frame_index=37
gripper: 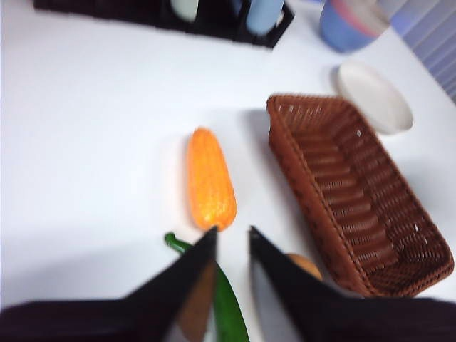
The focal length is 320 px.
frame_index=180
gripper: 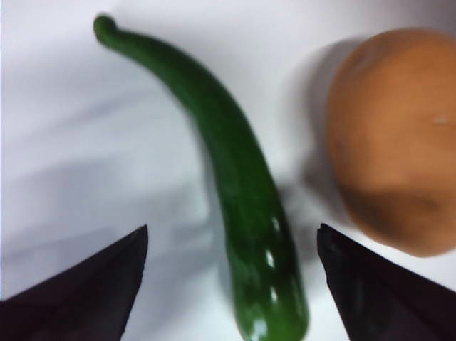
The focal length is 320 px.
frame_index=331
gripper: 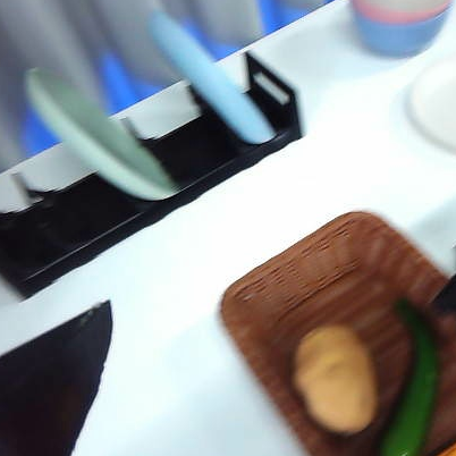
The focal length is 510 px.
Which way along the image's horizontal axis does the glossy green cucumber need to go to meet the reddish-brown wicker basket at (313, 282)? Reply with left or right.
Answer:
left
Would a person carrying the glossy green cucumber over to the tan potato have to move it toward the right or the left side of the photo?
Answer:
left
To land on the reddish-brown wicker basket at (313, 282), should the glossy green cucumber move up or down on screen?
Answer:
up
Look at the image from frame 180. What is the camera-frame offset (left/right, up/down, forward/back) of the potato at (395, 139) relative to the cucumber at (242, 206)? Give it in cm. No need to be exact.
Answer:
right 5cm / up 3cm / back 2cm
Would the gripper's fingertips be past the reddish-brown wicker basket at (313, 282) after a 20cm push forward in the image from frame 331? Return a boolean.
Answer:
false
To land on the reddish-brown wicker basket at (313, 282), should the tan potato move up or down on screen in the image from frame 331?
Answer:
up
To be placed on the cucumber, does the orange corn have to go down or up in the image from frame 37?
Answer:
down
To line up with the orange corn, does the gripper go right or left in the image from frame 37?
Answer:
left
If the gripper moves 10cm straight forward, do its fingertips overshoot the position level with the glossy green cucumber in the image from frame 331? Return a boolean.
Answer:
false
